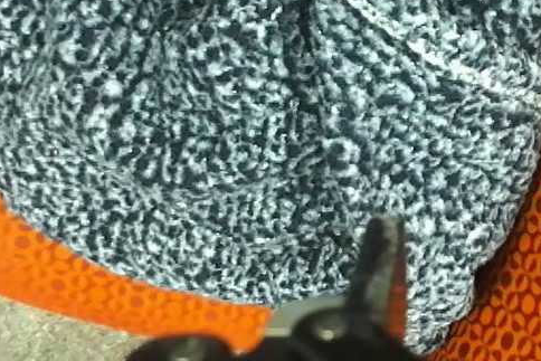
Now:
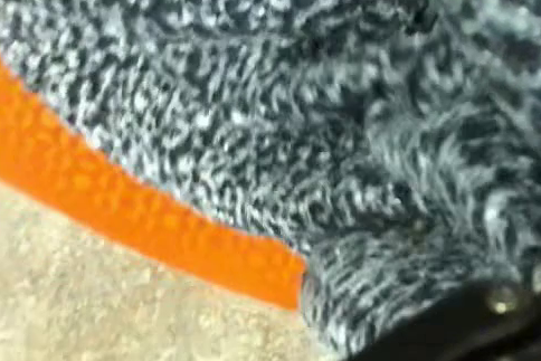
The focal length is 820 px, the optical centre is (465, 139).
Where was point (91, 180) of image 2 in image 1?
[105, 289]
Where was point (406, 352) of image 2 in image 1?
on the gripper
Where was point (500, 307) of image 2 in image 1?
on the gripper
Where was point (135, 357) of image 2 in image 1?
out of view
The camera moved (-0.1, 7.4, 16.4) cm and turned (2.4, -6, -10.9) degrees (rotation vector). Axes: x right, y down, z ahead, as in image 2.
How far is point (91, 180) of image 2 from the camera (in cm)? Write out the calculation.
In image 1: (105, 289)
Lens distortion: small
With the camera's turn undone = (105, 289) rotated by (-2.4, 6, 10.9) degrees = (177, 257)
Parallax in x = 177 − 91 = 86 px
Pixels from centre = 177 − 465 = -288 px
Depth = (focal length × move right − pixels from centre × move ahead) / parallax = (820 × (-0.1) − (-288) × 16.4) / 86 = (-82 − (-4723.2)) / 86 = 4641.2 / 86 = 54.0 cm
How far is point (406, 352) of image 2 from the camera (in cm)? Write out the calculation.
In image 1: it moves with the camera, so can't triangulate
Depth ≈ 10.8 cm
